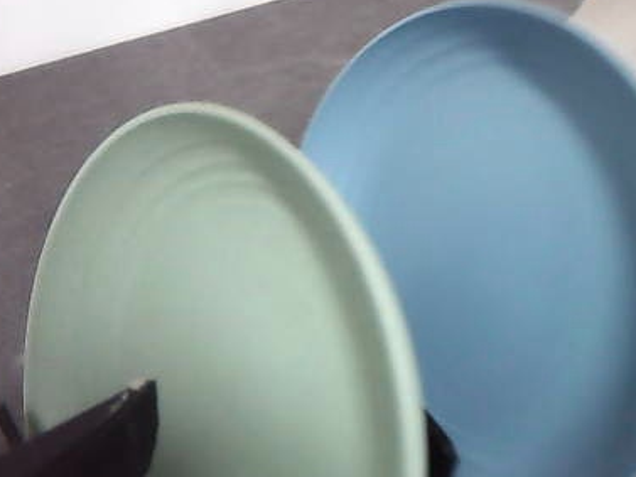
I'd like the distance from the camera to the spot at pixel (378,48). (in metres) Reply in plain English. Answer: Looking through the camera, the spot at pixel (378,48) is about 0.335 metres away.
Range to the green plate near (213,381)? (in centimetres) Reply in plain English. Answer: The estimated depth of the green plate near (213,381) from the camera is 26.0 centimetres.
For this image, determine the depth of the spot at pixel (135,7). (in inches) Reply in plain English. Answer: In this image, the depth of the spot at pixel (135,7) is roughly 23.0 inches.
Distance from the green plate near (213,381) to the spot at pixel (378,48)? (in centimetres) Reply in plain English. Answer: The green plate near (213,381) lies at a distance from the spot at pixel (378,48) of about 16.3 centimetres.
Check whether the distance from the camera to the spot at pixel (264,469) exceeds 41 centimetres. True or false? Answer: False
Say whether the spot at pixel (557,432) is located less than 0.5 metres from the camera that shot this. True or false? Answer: True
